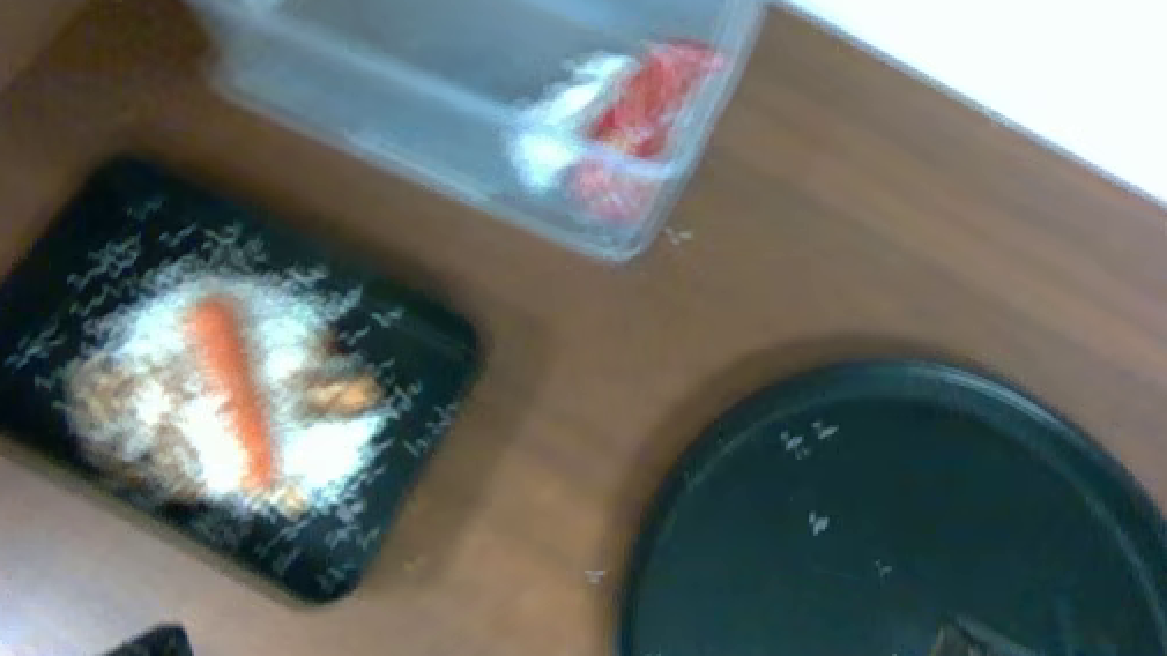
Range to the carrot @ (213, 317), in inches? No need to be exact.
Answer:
17 in
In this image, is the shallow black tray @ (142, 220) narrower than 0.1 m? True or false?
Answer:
false
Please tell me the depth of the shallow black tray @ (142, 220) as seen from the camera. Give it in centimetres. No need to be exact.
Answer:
48 cm
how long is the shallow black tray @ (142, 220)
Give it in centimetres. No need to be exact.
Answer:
27 cm
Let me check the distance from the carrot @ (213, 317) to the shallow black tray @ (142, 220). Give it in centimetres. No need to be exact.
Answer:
11 cm
